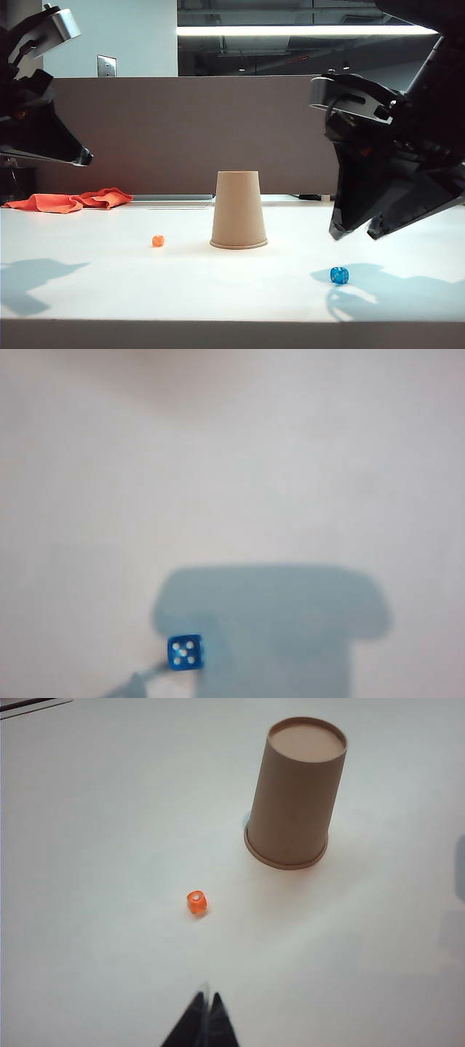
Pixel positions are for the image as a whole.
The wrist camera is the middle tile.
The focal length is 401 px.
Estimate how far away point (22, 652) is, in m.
0.153
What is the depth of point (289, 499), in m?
0.154
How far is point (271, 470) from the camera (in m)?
0.157
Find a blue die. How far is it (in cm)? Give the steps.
Location: (185, 651)
Opposite edges: (183, 636), (185, 669)
Span in pixels = √((185 - 183)² + (669 - 636)²) = 33 px
True span ≈ 1.1 cm
Depth = focal length · true span / span in pixels = 401 · 1.1 / 33 = 13.4 cm
